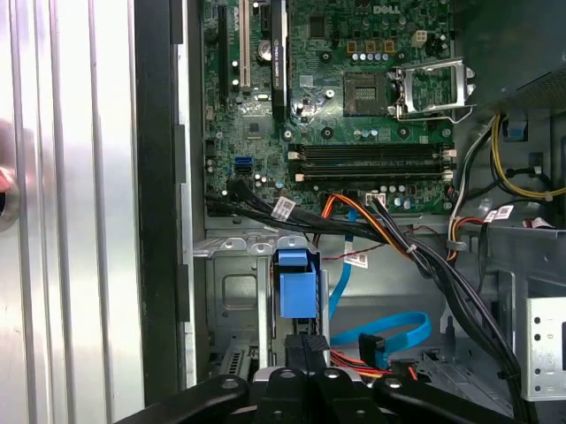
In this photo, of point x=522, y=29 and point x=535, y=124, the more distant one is point x=535, y=124.
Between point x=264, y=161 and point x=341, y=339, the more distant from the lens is point x=264, y=161.
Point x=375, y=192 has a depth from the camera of 32 cm.
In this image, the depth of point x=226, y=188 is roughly 33 cm.
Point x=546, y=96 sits 28 cm from the camera.
